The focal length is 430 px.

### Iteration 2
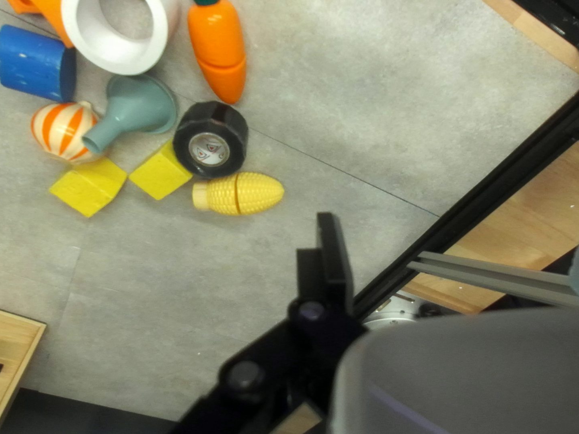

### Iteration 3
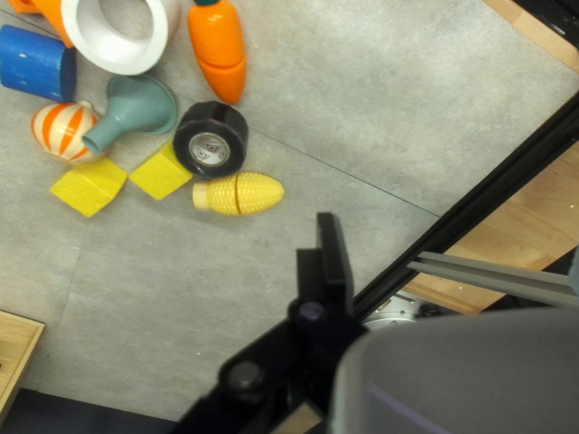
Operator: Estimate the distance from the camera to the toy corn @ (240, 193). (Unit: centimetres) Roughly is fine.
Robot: 36 centimetres
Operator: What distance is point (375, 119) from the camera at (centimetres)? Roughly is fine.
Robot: 35 centimetres
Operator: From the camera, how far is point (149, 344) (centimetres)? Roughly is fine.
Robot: 60 centimetres
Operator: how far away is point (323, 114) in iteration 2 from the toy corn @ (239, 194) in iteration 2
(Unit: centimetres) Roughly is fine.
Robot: 10 centimetres
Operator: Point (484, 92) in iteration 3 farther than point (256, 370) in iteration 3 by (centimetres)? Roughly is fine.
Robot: 23 centimetres
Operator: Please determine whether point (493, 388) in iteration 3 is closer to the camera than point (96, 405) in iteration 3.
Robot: Yes
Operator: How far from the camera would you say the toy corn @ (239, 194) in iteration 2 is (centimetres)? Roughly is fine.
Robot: 37 centimetres
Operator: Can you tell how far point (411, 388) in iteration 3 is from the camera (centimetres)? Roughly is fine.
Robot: 7 centimetres
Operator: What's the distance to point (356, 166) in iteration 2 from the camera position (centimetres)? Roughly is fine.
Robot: 38 centimetres
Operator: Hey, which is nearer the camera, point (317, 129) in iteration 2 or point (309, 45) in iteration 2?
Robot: Point (309, 45) in iteration 2
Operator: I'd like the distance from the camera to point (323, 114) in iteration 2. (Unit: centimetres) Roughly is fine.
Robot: 35 centimetres
